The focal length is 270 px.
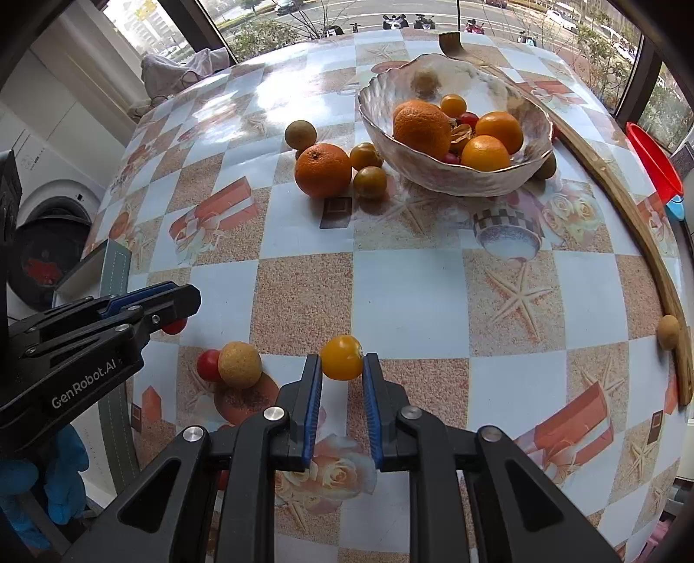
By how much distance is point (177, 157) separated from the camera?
25.2 cm

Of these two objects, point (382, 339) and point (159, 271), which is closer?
point (382, 339)

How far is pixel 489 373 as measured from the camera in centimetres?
12.3

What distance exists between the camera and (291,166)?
0.638 ft

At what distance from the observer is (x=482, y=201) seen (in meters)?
0.150

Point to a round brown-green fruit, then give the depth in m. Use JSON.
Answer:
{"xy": [300, 133], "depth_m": 0.179}

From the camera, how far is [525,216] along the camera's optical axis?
13.9cm

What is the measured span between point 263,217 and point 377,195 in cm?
8.5

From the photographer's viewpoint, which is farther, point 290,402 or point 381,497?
point 381,497

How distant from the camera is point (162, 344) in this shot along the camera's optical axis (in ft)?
0.591

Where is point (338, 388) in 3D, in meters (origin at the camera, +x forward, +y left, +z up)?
(0.141, 0.001, -0.051)

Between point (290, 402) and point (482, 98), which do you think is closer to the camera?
point (290, 402)

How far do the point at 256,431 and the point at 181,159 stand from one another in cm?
32.0

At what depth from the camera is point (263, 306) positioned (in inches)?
6.52

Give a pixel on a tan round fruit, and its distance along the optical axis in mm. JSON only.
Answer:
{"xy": [240, 364], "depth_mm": 136}

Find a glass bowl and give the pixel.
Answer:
[456,176]

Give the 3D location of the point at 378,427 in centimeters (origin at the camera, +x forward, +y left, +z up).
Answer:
(7.2, -1.1, -3.9)

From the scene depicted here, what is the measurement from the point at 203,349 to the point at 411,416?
0.152 meters

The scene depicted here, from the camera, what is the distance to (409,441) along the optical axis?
6.8 cm

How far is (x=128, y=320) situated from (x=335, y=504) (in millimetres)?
149

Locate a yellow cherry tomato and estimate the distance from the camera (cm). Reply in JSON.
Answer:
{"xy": [342, 357], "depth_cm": 11.9}

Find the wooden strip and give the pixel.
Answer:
(642,234)
